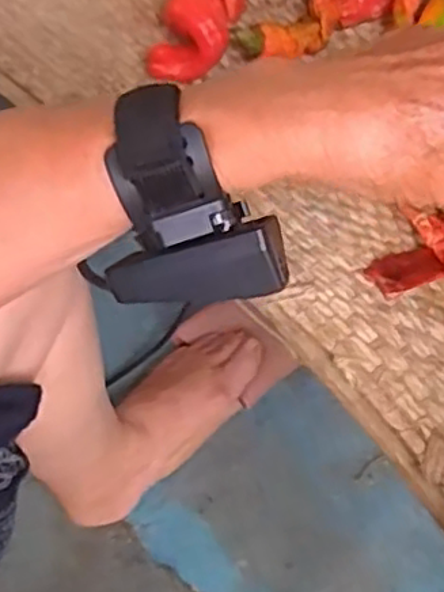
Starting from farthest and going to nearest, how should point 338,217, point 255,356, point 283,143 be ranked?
1. point 255,356
2. point 338,217
3. point 283,143

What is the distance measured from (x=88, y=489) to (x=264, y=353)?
0.644ft

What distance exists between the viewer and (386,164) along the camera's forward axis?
0.282 meters

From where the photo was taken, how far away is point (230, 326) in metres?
0.738

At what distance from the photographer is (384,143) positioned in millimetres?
279

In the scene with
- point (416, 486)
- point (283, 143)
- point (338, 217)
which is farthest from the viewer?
point (338, 217)

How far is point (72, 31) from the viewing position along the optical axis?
413mm

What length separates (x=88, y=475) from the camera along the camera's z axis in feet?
2.012

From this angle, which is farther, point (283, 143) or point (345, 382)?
point (345, 382)

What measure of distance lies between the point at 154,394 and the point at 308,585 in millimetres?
209

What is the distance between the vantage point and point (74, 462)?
22.72 inches

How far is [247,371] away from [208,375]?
3.5 centimetres

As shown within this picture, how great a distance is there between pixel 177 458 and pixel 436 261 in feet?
1.339

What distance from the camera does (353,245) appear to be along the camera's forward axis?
1.265 ft

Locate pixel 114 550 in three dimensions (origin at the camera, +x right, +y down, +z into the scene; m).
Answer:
(-0.092, 0.220, 0.717)

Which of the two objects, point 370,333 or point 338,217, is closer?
point 370,333

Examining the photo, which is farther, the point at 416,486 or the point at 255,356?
the point at 255,356

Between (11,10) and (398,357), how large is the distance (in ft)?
0.866

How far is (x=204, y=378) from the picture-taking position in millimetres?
709

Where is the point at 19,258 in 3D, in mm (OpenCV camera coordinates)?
(-72, -14, 288)

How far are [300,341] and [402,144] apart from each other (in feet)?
0.365

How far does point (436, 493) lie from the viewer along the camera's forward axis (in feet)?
1.076

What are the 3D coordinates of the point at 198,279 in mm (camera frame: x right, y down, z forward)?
(-9, -7, 319)
